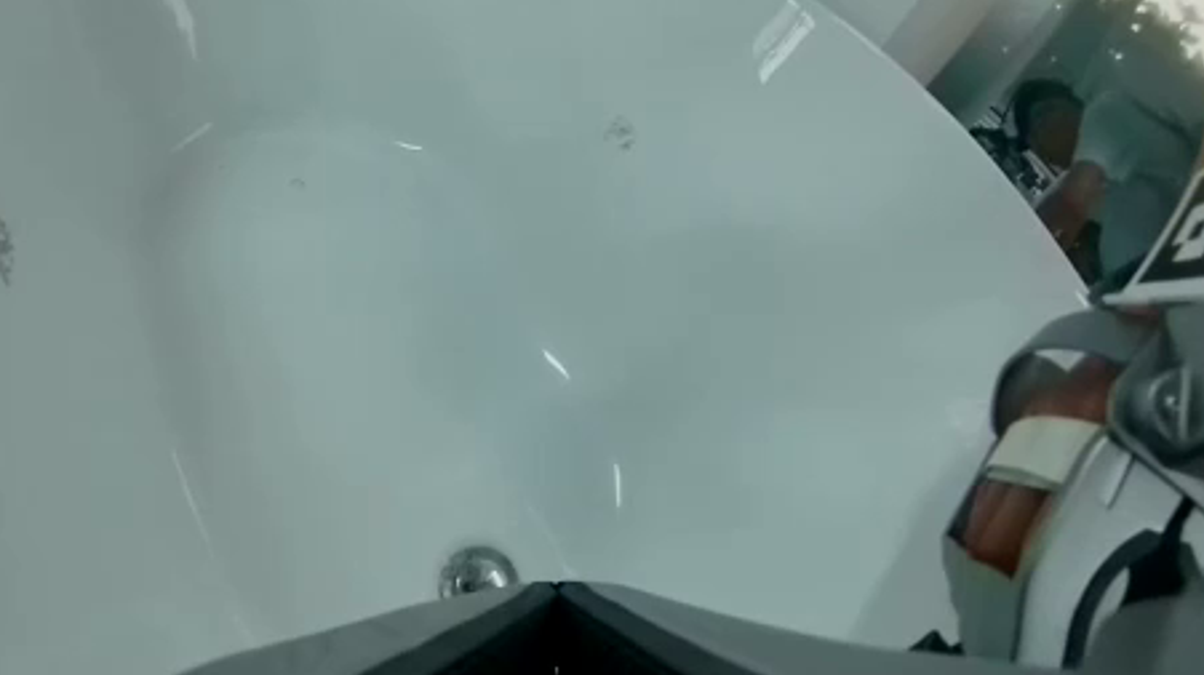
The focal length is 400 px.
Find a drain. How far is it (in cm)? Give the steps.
Pixel: (473, 569)
Edge pixels: (441, 575), (512, 563)
Size in pixels = sqrt((512 - 441)^2 + (575 - 563)^2) = 72 px
True size: about 6.3 cm
Depth = focal length * true size / size in pixels = 400 * 6.3 / 72 = 35.0 cm
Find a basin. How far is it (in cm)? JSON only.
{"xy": [236, 204], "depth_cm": 39.0}
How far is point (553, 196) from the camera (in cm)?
41.5
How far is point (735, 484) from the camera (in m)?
0.33
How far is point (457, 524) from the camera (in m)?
0.34
